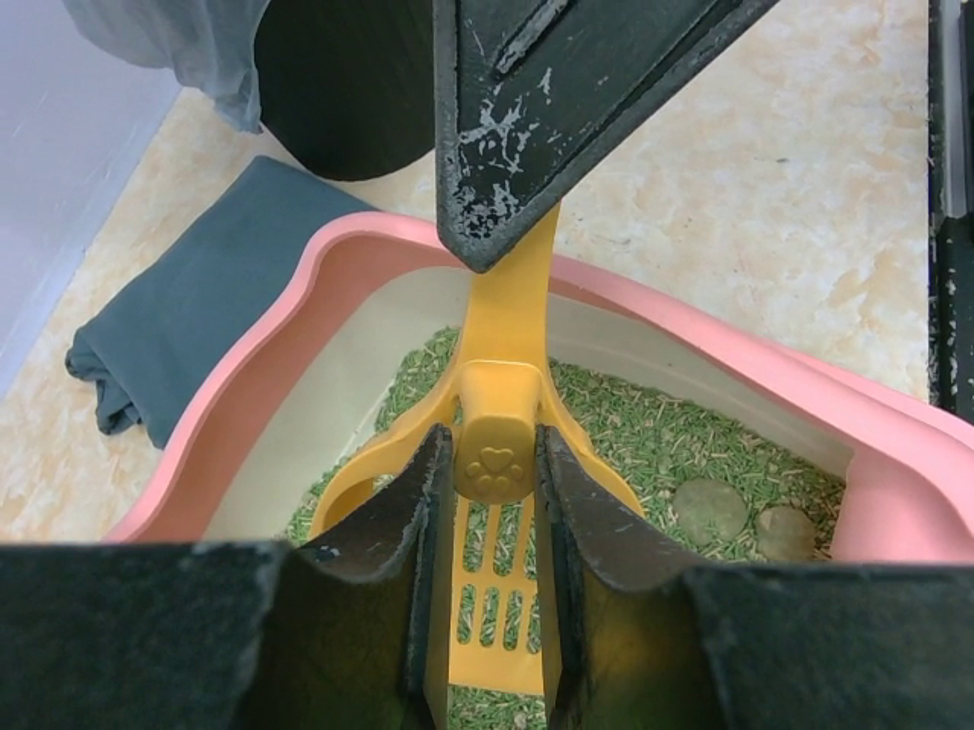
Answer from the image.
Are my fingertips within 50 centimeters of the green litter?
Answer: yes
